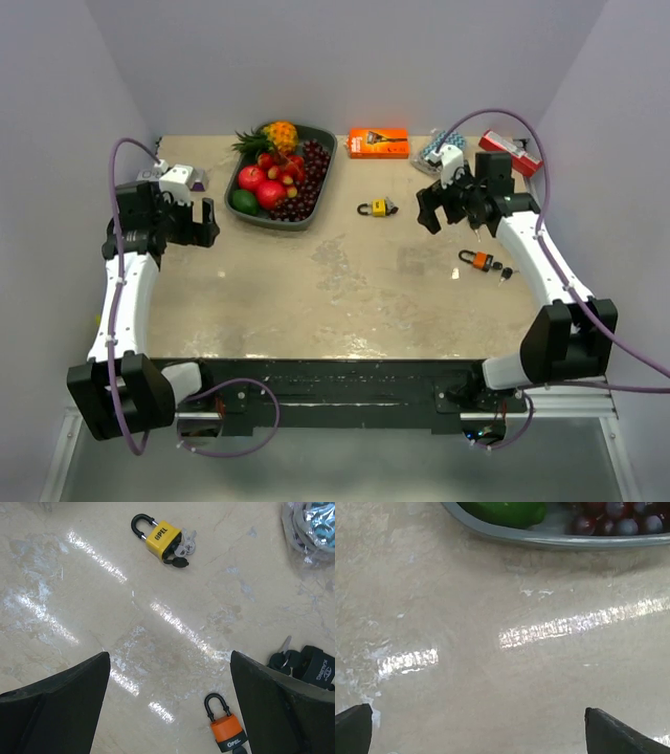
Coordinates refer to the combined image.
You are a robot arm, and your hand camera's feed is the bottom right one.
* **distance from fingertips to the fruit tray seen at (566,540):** 17.6 centimetres
